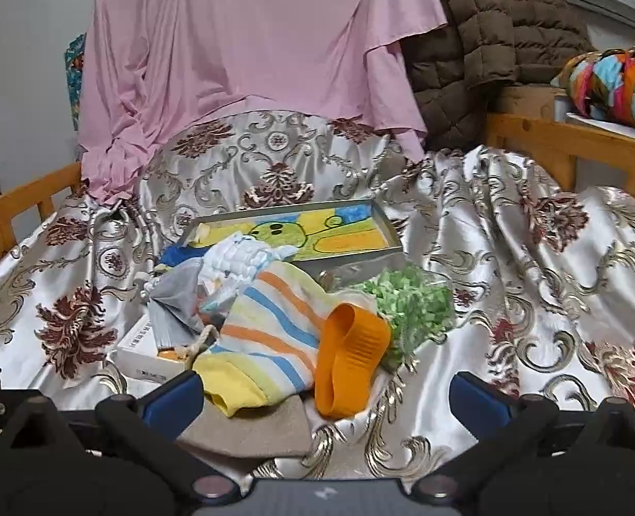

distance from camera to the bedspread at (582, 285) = 353 millimeters
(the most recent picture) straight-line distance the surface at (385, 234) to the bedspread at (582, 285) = 323 millimeters
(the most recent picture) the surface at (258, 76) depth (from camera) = 1096 millimeters
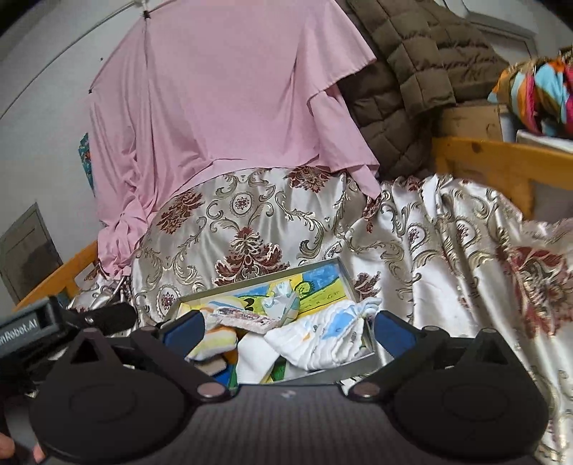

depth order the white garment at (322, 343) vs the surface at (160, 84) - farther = the surface at (160, 84)
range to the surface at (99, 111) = 818 millimeters
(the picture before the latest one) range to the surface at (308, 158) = 801 millimeters
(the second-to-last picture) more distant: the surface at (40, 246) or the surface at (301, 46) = the surface at (301, 46)
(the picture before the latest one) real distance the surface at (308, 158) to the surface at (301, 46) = 553 millimeters
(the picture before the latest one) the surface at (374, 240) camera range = 617 millimeters
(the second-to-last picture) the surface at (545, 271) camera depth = 374 millimeters
